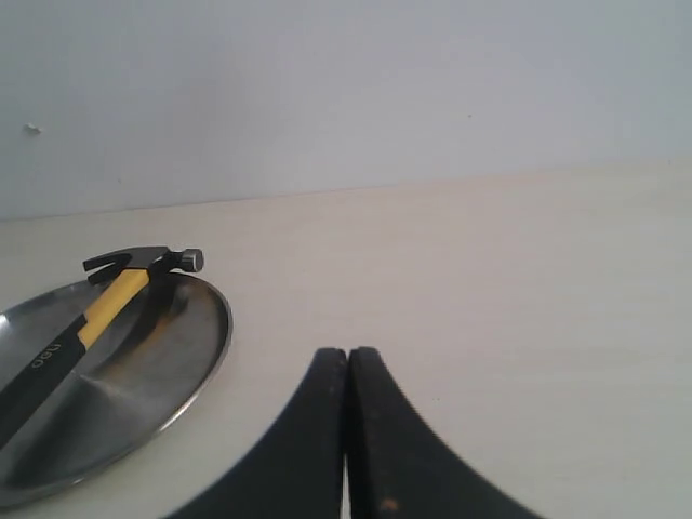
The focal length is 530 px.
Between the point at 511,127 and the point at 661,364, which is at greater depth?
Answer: the point at 511,127
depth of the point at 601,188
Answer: 23.8 in
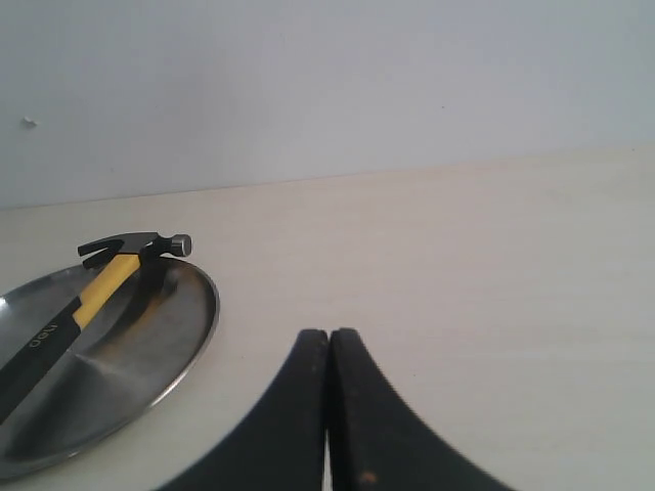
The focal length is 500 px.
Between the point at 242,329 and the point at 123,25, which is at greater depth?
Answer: the point at 123,25
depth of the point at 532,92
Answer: 23.9 in
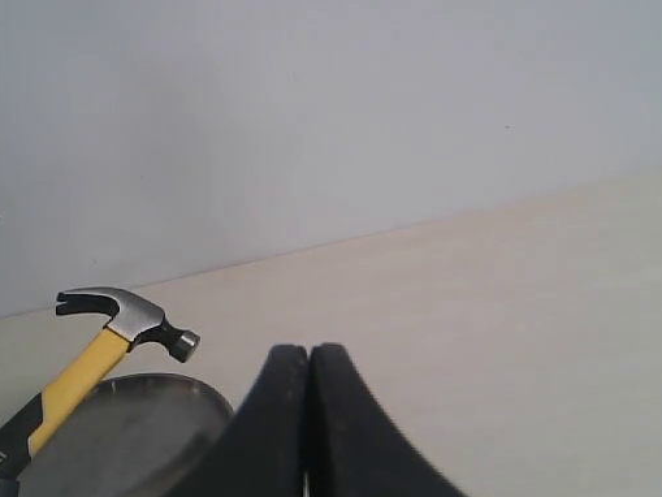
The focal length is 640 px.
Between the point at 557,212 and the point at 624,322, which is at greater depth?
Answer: the point at 557,212
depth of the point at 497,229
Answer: 23.9 in
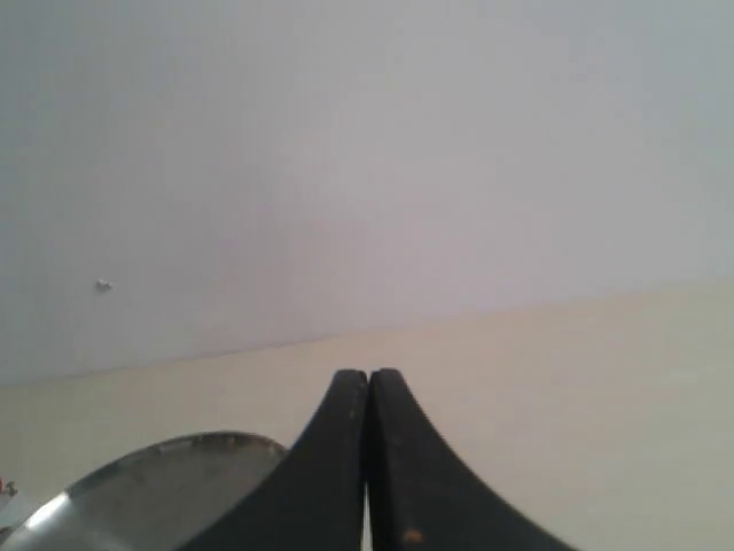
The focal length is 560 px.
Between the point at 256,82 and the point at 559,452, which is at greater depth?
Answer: the point at 256,82
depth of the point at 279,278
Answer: 25.8 in
